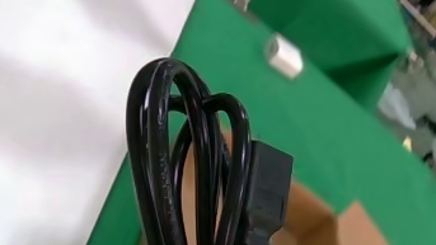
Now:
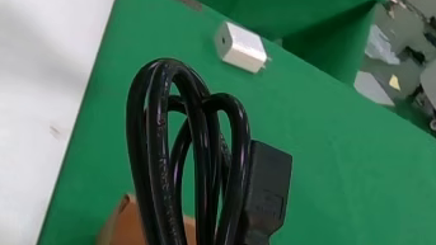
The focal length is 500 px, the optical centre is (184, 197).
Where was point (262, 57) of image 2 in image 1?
[299, 67]
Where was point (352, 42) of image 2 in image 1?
[373, 84]
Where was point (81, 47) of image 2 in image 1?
[170, 26]
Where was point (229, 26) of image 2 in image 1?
[278, 38]
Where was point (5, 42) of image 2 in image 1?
[121, 9]
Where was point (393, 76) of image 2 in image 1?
[407, 138]
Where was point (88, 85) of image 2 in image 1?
[172, 52]
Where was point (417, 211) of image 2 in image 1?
[401, 210]
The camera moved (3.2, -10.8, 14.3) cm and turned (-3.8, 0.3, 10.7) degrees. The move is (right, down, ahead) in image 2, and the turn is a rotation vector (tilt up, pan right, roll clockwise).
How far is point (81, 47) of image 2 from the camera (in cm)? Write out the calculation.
In image 1: (170, 26)
Lens distortion: small
Without the rotation = (170, 26) rotated by (3.8, -0.3, -10.7) degrees = (132, -6)
Disparity in y = -6 − 47 = -53 px
Pixels from centre = -6 − 197 = -203 px
Depth = (focal length × move down − pixels from centre × move ahead) / disparity = (500 × (-10.8) − (-203) × 14.3) / (-53) = (-5400 − (-2902.9)) / (-53) = -2497.1 / (-53) = 47.1 cm
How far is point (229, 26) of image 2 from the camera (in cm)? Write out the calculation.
In image 1: (278, 38)
Lens distortion: small
Without the rotation = (278, 38) rotated by (3.8, -0.3, -10.7) degrees = (243, -14)
Disparity in y = -14 − 26 = -40 px
Pixels from centre = -14 − 197 = -211 px
Depth = (focal length × move down − pixels from centre × move ahead) / disparity = (500 × (-10.8) − (-211) × 14.3) / (-40) = (-5400 − (-3017.3)) / (-40) = -2382.7 / (-40) = 59.6 cm
